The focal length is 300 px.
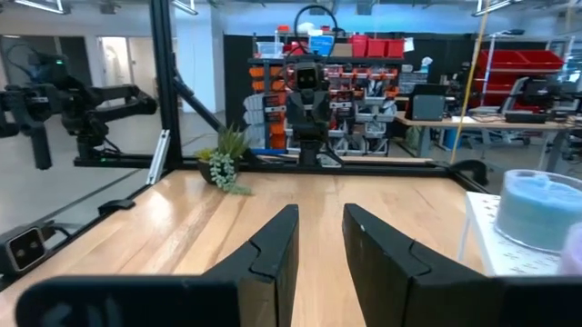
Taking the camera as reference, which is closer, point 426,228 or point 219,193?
point 426,228

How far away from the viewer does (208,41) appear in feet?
14.138

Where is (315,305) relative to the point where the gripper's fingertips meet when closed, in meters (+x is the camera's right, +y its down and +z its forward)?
(0.015, 0.144, 0.228)

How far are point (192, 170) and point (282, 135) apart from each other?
188.7cm

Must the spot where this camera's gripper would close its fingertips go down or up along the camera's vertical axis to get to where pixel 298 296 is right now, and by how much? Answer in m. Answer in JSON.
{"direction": "down", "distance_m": 0.140}

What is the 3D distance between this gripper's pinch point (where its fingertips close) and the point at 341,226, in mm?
420

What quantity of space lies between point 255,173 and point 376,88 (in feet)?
5.848

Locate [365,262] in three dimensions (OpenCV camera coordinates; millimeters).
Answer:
(20, 27, 82)

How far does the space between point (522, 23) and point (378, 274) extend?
5824 millimetres

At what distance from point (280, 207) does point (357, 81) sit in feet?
6.320

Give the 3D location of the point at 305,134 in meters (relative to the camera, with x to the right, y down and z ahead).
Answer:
(0.032, -0.076, 0.748)

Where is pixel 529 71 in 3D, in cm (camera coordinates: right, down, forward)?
(324.1, -127.9, 396.3)

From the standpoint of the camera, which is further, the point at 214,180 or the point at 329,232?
the point at 214,180

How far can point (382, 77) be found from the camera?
7.409 feet

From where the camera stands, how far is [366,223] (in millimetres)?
86

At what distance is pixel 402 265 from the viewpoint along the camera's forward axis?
0.202 ft

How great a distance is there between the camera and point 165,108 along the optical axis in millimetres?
736

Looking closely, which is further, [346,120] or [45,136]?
[346,120]

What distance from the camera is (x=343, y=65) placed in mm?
2285

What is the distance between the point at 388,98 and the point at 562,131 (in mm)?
1490

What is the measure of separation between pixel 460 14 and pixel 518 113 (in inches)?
115.37

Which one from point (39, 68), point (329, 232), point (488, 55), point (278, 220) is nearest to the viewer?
point (278, 220)

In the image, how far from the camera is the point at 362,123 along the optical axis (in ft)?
7.817

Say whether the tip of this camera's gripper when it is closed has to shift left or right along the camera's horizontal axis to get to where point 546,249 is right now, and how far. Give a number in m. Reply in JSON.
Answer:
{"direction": "right", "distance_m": 0.162}

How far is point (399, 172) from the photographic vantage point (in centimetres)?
76.9

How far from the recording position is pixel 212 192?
0.649 metres

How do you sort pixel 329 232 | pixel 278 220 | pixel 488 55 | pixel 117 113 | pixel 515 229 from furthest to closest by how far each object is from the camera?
1. pixel 488 55
2. pixel 117 113
3. pixel 329 232
4. pixel 515 229
5. pixel 278 220
